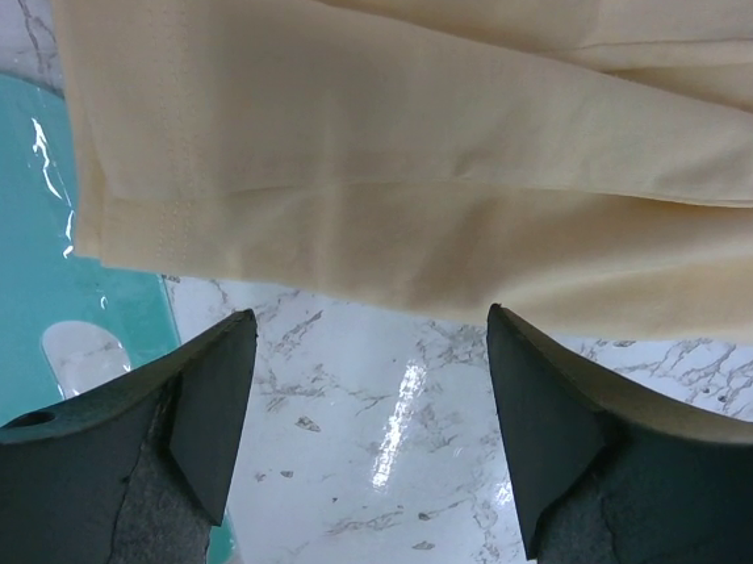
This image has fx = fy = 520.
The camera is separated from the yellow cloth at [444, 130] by 5 inches.
